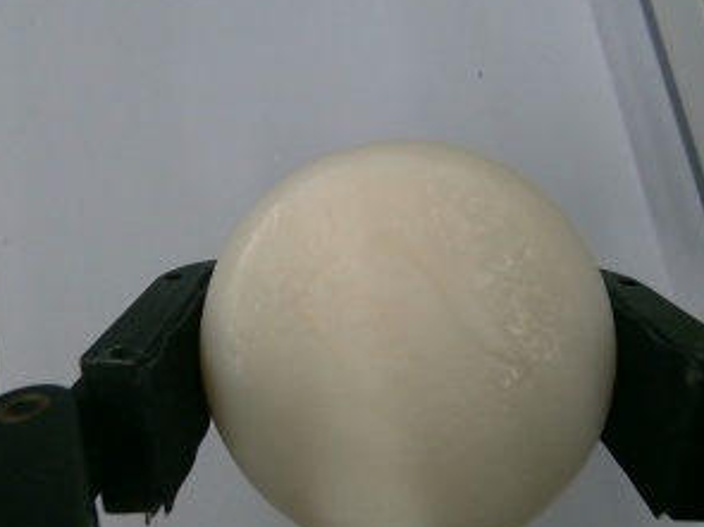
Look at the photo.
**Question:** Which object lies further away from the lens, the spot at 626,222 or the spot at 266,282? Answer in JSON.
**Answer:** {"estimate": "spot at 626,222"}

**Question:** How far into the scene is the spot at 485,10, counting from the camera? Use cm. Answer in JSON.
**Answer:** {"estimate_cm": 16.7}

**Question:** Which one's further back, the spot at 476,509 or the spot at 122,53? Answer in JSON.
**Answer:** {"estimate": "spot at 122,53"}

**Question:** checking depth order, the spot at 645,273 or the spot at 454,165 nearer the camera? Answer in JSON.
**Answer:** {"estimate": "spot at 454,165"}

